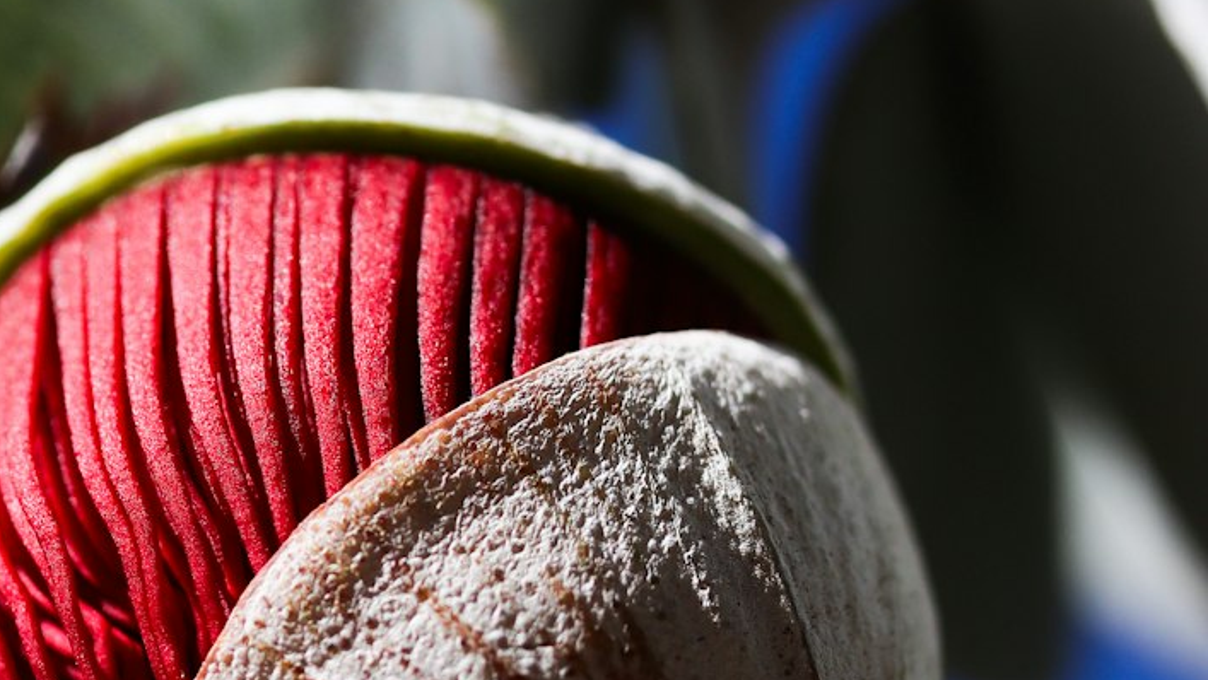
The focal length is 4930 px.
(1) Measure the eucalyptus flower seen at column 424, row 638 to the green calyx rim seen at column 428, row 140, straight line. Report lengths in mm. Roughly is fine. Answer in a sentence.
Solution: As the crow flies, the eucalyptus flower seen at column 424, row 638 to the green calyx rim seen at column 428, row 140 is 24 millimeters.
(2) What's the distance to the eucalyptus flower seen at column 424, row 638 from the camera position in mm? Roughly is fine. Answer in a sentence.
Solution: The distance between the camera and the eucalyptus flower seen at column 424, row 638 comes out to 168 millimeters.
